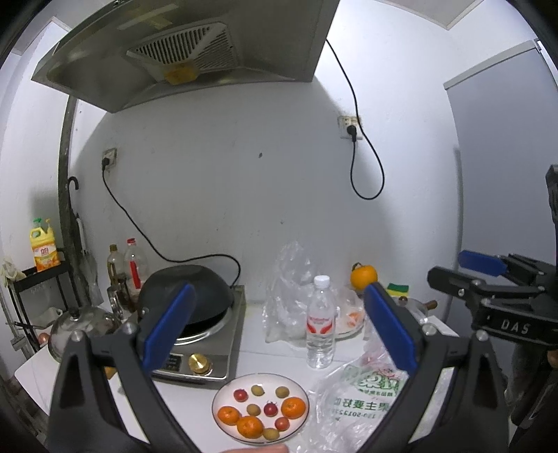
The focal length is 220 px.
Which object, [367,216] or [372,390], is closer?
[372,390]

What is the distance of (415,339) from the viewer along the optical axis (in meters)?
0.061

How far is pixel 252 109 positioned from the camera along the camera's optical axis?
0.686 metres

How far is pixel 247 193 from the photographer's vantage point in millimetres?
723

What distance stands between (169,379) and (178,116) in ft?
2.801

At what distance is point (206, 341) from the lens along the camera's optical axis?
16.46 inches

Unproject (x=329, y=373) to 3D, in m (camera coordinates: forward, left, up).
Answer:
(0.383, -0.116, -0.330)

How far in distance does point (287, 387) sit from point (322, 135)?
75.2cm

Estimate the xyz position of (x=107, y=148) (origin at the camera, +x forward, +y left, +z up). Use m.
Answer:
(0.685, 0.755, 0.341)

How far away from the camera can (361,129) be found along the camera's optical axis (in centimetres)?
68.8

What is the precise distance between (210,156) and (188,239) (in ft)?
1.016

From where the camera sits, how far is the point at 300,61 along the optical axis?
1.779 feet

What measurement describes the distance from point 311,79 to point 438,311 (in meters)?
1.204

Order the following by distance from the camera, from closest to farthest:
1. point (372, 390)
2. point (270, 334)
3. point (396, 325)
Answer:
point (396, 325)
point (372, 390)
point (270, 334)

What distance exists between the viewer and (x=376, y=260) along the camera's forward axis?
0.758 metres

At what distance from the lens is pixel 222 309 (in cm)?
53.8

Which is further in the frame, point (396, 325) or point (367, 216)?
point (367, 216)

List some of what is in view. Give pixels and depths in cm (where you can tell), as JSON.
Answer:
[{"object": "plate", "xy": [223, 394], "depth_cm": 31.3}, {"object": "printed plastic bag", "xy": [352, 404]}, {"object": "water bottle", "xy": [321, 322]}]
